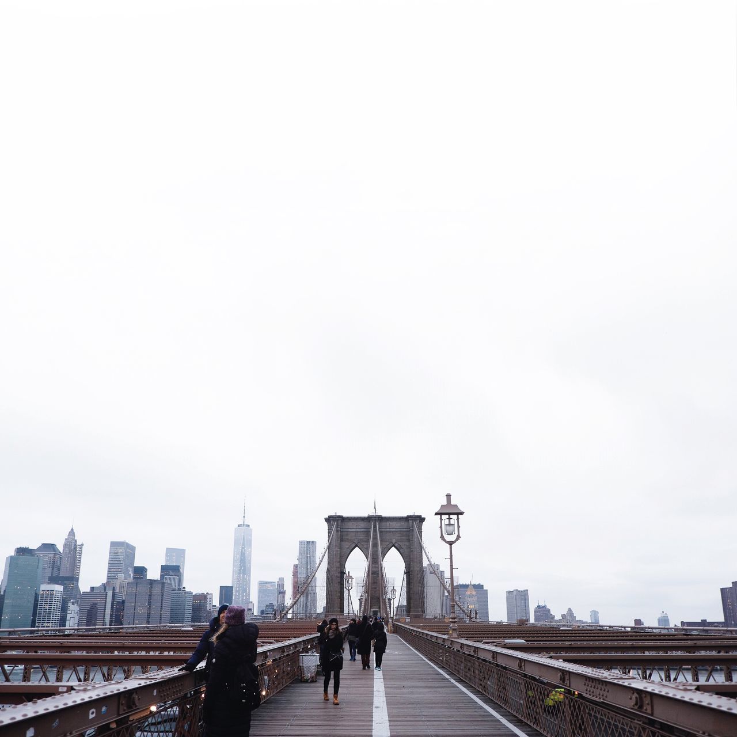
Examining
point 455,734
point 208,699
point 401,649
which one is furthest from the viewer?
point 401,649

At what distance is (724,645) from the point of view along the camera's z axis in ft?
58.6

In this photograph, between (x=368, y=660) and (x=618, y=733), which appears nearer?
(x=618, y=733)

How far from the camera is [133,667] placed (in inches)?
564

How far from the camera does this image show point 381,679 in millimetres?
15461

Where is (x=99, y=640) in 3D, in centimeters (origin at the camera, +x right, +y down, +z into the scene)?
(-748, 758, 1808)

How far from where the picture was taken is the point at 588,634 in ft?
75.0

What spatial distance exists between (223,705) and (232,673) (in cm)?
29

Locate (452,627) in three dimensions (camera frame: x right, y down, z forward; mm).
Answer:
(2773, 8528, 21344)

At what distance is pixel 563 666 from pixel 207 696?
407cm

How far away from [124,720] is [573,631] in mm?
24228

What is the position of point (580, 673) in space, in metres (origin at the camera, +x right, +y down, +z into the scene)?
(2.25, 3.24, 6.88)

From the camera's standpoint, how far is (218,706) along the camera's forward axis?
238 inches

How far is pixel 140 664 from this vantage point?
12.0 meters

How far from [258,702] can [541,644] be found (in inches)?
423

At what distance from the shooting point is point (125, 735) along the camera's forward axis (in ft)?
18.1

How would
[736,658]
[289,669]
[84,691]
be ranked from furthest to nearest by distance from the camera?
[289,669], [736,658], [84,691]

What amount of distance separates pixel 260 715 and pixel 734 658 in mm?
8731

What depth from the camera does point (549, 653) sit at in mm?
14461

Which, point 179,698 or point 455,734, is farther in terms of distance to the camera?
point 455,734

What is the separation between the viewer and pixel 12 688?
23.4 ft

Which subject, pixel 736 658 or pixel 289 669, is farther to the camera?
pixel 289 669

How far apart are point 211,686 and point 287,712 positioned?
5.17 m
